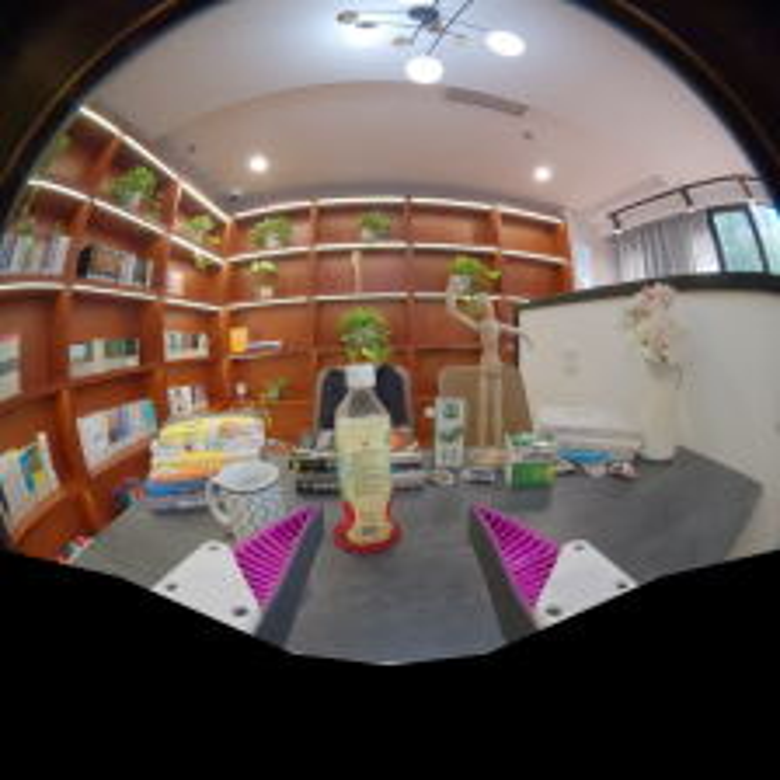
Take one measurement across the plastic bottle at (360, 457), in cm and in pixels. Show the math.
Actual size ≈ 5.4 cm
Opposite edges: (339, 457), (388, 457)
Size in pixels = 388 - 339 = 49 px
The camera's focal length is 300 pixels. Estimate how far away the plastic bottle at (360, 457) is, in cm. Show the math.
Depth = focal length · actual size / size in pixels = 300 · 5.4 / 49 = 33.1 cm
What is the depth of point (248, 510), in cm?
29.8
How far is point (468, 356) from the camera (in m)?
2.694
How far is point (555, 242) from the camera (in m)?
2.617
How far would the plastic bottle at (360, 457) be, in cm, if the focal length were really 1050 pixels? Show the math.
Depth = focal length · actual size / size in pixels = 1050 · 5.4 / 49 = 115.7 cm
